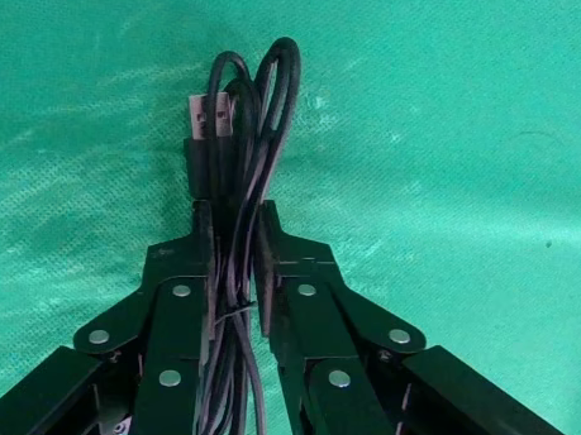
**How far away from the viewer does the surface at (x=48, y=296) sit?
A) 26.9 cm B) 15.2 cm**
B)

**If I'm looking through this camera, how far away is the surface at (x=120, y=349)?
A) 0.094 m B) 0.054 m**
A)

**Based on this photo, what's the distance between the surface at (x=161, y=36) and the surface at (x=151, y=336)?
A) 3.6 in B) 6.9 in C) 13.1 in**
A)

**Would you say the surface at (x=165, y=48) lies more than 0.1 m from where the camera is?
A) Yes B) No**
A)

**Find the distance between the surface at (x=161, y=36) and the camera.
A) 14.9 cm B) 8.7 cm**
A)

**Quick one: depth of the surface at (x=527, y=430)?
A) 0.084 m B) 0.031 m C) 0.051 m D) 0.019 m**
A)

